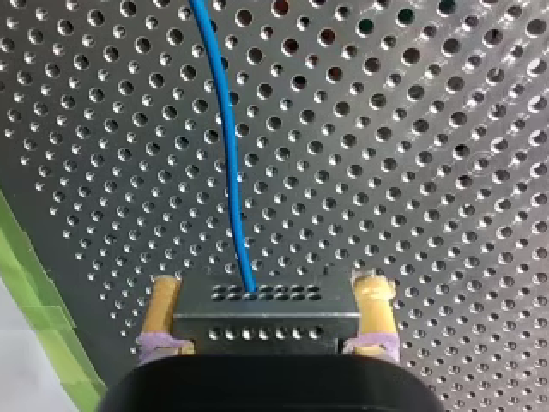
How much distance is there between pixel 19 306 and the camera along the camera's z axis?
42.1 centimetres

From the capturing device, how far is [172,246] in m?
0.362

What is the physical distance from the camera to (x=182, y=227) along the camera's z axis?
1.161ft

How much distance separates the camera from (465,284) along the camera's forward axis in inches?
13.64

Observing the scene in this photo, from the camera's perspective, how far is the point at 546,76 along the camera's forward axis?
0.271 metres

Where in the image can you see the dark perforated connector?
(263, 313)

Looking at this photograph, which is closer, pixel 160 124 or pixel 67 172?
pixel 160 124

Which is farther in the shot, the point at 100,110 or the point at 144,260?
the point at 144,260

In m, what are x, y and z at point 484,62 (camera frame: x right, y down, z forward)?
(0.108, -0.074, 0.272)

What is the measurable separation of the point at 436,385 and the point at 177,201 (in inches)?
9.62

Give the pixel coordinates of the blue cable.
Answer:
(230, 172)

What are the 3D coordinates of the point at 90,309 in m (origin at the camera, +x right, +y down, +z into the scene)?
(-0.148, 0.083, 0.409)

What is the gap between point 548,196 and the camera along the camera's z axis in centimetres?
30.6

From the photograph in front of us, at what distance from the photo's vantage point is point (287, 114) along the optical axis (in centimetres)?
30.0

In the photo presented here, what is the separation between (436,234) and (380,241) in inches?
1.39

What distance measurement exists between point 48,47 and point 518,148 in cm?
27.2

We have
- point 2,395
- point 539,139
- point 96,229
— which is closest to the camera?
point 539,139

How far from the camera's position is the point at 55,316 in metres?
0.420

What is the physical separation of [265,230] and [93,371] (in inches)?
8.93
